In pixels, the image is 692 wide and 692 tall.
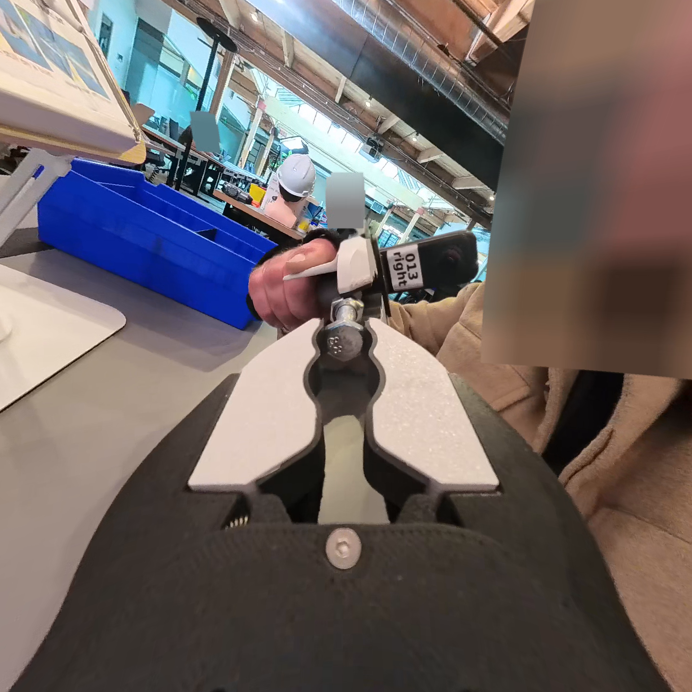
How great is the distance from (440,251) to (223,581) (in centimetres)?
26.1

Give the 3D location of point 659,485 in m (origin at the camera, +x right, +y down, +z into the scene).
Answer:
(0.214, 0.095, 0.198)

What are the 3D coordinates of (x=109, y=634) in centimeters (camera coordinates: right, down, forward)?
(-3.3, 4.0, 4.0)

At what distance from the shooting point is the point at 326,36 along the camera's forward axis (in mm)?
3310

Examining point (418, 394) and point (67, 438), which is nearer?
point (418, 394)

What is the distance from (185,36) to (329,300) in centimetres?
757.6

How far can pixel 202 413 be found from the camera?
0.260 ft

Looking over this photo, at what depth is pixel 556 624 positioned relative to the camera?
41mm

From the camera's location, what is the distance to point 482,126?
341.8cm

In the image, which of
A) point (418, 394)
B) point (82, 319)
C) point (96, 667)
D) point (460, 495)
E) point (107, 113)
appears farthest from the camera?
point (82, 319)

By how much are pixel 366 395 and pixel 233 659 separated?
413 mm

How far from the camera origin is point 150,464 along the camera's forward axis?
0.218ft

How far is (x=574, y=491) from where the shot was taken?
22.2cm

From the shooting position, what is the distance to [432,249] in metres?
0.257

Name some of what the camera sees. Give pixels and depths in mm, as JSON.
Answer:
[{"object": "white base plate", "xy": [45, 329], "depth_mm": 250}, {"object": "grey table", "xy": [112, 412], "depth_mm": 222}, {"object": "stand", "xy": [56, 74], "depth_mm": 199}, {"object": "steel bolt", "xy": [342, 346], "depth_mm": 124}, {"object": "blue divided bin", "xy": [150, 240], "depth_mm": 359}, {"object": "beige sleeve", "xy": [456, 326], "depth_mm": 414}]

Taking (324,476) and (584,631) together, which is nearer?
(584,631)

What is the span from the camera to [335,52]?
3.385 meters

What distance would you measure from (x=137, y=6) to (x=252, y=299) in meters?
7.750
